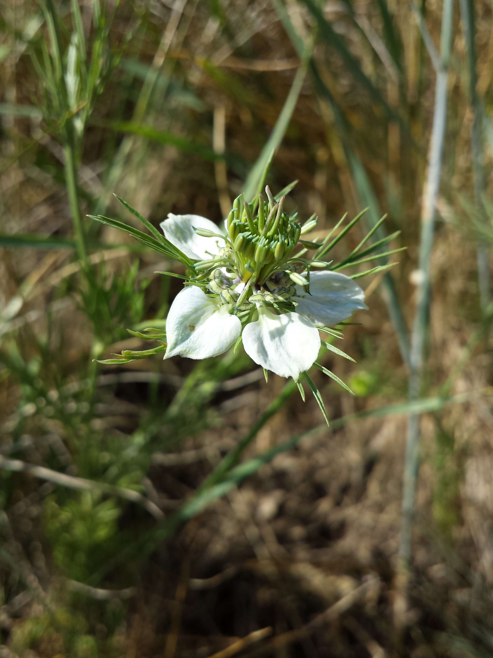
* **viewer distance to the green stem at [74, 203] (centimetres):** 15
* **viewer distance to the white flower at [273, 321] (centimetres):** 13
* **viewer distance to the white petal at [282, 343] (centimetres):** 12
